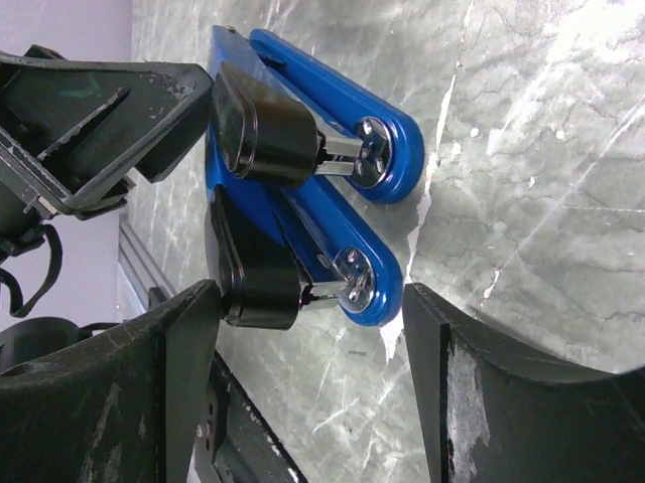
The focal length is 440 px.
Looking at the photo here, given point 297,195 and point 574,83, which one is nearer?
point 574,83

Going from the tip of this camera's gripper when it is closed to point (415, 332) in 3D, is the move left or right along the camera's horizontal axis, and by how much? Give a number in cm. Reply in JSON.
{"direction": "right", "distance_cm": 3.1}

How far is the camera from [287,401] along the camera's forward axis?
0.851 ft

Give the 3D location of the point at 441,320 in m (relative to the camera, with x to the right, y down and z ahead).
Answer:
(0.028, 0.019, 0.103)

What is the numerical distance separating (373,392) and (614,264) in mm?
116

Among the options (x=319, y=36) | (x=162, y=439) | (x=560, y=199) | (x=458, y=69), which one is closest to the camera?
(x=162, y=439)

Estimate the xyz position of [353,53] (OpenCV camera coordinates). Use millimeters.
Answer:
(14, -84, 193)

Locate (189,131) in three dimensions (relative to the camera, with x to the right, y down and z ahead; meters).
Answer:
(-0.076, -0.063, 0.251)

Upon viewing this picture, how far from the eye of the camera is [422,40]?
16.0 cm

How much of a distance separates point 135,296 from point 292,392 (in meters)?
0.372

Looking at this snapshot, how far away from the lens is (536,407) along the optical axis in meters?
0.054

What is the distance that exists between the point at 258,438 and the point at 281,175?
21.5cm

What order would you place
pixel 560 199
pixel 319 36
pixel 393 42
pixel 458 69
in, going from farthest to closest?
pixel 319 36 → pixel 393 42 → pixel 458 69 → pixel 560 199

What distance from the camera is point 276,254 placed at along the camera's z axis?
159mm

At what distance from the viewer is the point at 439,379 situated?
100mm

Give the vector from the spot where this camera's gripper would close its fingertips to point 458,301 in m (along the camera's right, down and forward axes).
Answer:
(0.052, 0.003, 0.004)

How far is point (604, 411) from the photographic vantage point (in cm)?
4.6

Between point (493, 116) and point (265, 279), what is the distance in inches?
3.61

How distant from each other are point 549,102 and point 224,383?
29.4cm

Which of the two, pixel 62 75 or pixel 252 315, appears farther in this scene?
pixel 62 75

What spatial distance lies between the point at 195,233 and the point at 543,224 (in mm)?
304

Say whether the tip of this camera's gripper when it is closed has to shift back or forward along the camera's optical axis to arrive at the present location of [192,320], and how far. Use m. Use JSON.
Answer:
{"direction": "back", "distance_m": 0.029}

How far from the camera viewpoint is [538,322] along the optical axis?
0.426 feet

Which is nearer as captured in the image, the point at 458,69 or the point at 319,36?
the point at 458,69

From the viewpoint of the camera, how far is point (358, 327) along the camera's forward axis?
7.91 inches

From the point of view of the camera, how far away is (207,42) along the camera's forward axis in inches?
13.00

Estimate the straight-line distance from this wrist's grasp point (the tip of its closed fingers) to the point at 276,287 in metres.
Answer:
0.012
